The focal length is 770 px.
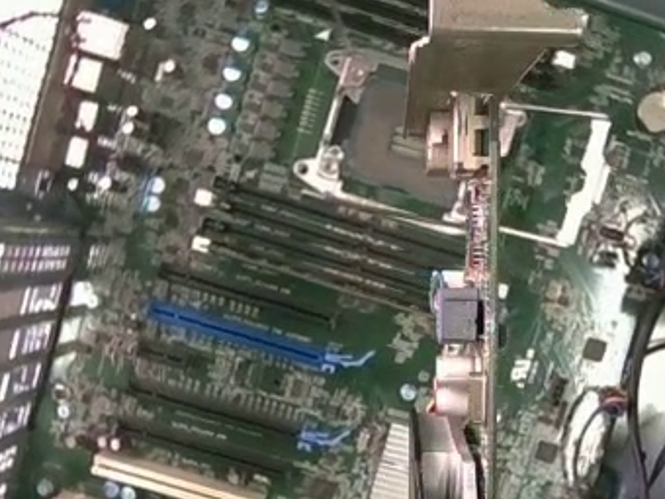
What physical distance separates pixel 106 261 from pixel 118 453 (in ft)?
0.318

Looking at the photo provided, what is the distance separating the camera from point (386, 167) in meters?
0.387

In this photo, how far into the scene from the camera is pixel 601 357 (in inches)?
14.93

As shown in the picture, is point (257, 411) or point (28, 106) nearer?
point (28, 106)

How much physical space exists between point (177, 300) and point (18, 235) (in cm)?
8.7

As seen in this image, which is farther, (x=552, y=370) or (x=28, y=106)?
(x=552, y=370)

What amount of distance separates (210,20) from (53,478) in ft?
0.801

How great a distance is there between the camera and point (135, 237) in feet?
1.310

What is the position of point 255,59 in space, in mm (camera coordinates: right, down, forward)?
(-37, -92, 394)

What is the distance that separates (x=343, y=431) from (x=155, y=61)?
206 millimetres

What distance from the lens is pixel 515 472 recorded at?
38.4cm

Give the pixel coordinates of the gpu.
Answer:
[474, 355]

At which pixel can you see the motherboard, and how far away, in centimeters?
[245,216], 39.2 centimeters

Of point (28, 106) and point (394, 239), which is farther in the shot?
point (394, 239)

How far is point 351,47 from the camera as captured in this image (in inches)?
15.33

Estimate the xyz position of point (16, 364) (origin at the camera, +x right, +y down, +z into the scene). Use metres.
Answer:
(-0.145, 0.054, 0.369)

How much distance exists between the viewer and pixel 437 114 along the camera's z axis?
6.13 inches

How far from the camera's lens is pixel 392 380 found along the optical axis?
1.272 feet

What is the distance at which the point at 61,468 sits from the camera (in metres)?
0.402
